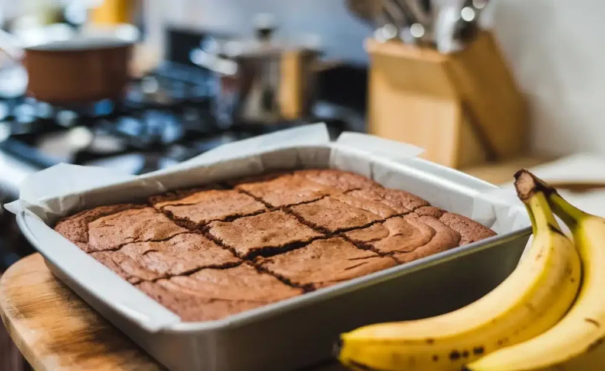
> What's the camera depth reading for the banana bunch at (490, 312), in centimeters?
Approximately 56.6 cm.
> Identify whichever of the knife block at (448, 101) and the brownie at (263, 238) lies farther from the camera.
My answer is the knife block.
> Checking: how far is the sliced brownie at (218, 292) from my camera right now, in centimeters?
Roughly 59.4 cm.
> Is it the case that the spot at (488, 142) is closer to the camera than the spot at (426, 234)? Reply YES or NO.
NO
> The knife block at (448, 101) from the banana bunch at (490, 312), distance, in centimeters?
It's about 38.7 cm.
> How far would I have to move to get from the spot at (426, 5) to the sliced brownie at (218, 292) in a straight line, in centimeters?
The distance is about 42.5 cm.
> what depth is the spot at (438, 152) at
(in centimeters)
94.8 cm, roughly.
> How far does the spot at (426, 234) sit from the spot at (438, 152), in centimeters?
Somewhere around 29.5 cm.
